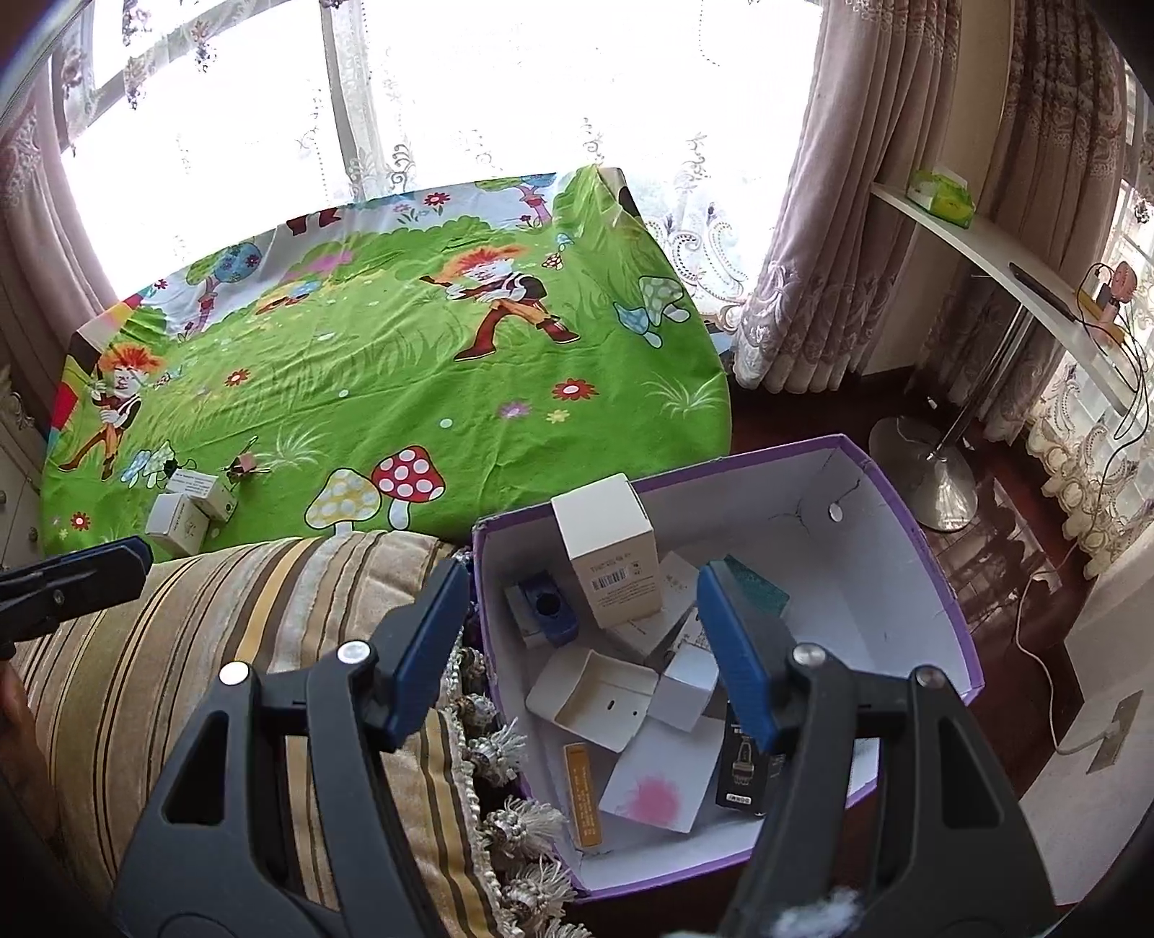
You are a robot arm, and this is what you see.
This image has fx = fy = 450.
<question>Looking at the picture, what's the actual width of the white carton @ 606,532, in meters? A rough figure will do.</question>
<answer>Something like 0.05 meters.</answer>
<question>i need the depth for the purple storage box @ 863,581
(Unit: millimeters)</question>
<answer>317 millimeters, roughly.</answer>
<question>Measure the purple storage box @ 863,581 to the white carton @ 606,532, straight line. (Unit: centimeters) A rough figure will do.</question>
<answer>approx 25 centimeters</answer>
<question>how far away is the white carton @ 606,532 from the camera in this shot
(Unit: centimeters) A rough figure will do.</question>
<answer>The white carton @ 606,532 sits about 25 centimeters away.</answer>
